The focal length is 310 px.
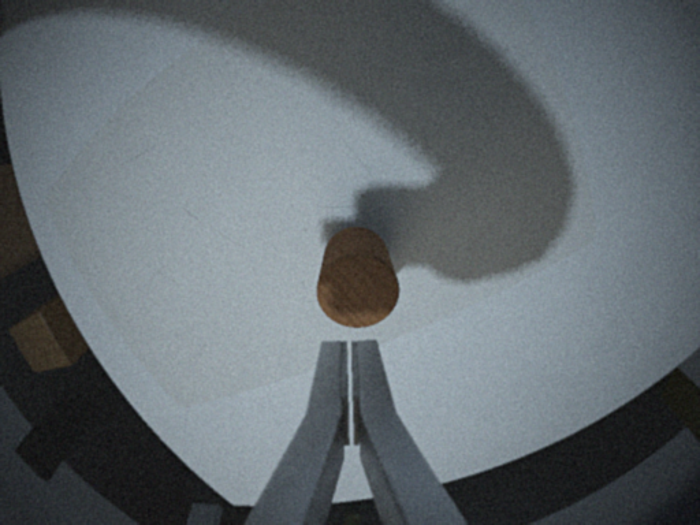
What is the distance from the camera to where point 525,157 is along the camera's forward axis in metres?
0.158

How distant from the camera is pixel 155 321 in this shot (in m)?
0.199

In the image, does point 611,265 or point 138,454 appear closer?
point 611,265

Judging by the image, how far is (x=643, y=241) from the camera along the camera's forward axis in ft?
0.582

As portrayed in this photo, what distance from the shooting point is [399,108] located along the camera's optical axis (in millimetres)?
150

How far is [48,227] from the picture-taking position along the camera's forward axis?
171 millimetres

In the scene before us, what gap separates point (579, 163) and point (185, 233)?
260mm

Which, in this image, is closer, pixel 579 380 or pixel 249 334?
pixel 249 334

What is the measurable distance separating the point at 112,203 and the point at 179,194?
0.059 metres

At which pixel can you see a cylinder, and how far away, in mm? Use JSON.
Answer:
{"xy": [357, 279], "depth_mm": 134}

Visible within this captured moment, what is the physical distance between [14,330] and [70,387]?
83.1cm

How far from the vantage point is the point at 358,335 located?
201 mm

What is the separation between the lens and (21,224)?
724 millimetres

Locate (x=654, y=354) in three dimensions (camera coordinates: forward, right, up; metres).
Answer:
(0.228, 0.365, -0.111)

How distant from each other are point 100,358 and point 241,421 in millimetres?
154

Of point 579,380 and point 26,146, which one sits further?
point 579,380

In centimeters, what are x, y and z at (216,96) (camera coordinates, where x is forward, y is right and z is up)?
(14.5, -7.5, 9.4)

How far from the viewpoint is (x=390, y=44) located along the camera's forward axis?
0.136m
